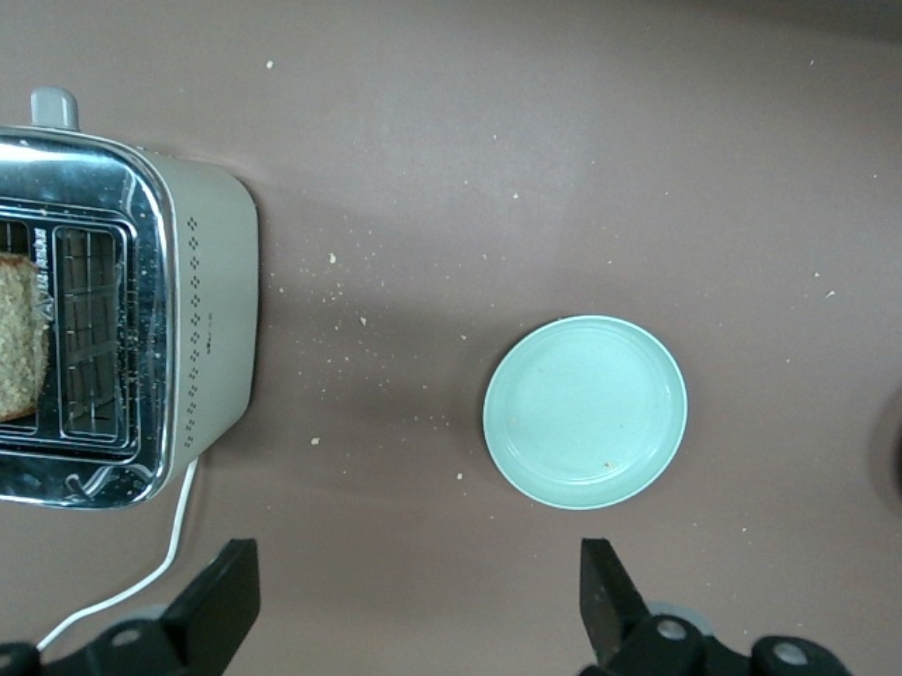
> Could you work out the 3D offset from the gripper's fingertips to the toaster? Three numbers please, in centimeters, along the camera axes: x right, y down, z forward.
(-18.6, -12.7, 16.6)
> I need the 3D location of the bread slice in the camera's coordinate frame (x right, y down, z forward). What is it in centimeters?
(-27.6, -1.1, 34.5)
